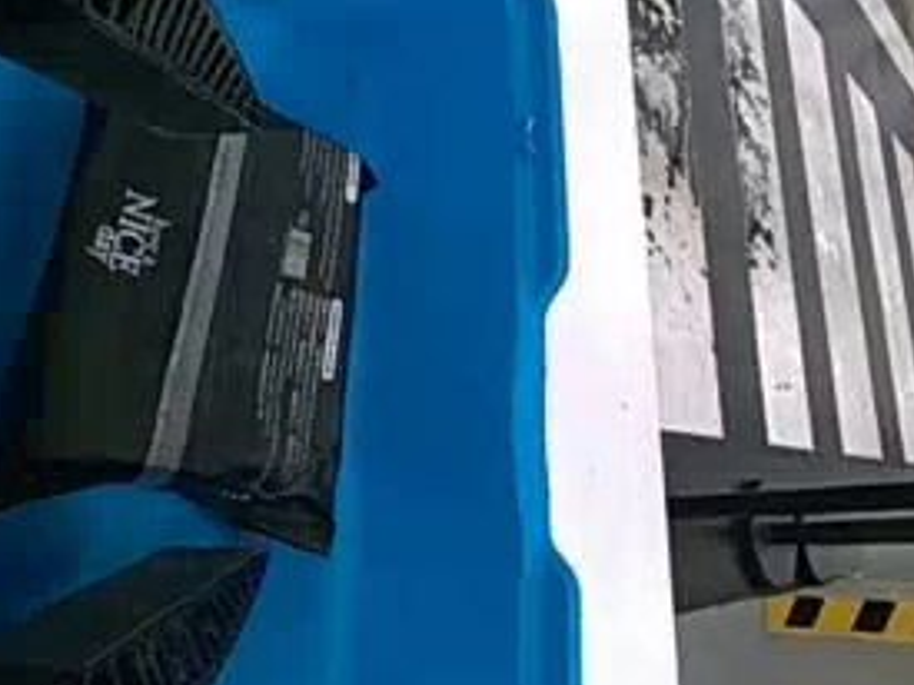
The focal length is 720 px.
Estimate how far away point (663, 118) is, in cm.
218.6
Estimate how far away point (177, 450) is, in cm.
17.4
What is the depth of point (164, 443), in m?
0.172
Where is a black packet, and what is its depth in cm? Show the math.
Pixel: (194, 330)
Edges: (42, 294), (347, 346)
Apparent size = √((347 - 42)² + (346 - 294)²) = 309 px
Physical size ≈ 7.6 cm
Distance = focal length × physical size / apparent size = 720 × 7.6 / 309 = 17.7 cm
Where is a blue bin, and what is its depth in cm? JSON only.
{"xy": [413, 633], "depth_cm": 20.8}
